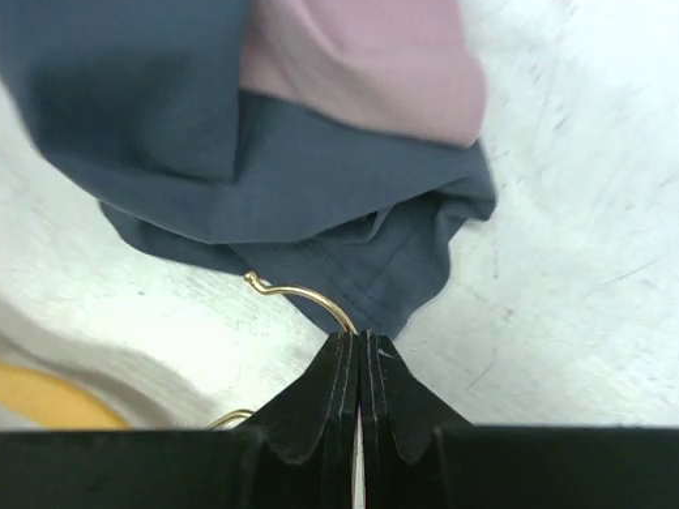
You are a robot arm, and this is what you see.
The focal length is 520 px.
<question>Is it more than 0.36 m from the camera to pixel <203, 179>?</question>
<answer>No</answer>
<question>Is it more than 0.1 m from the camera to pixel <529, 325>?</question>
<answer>Yes</answer>
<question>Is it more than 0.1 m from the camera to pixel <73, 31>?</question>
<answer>Yes</answer>
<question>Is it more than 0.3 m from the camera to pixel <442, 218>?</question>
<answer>No</answer>
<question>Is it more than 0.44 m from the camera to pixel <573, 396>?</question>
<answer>No</answer>
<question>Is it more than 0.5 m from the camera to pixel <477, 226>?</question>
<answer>No</answer>
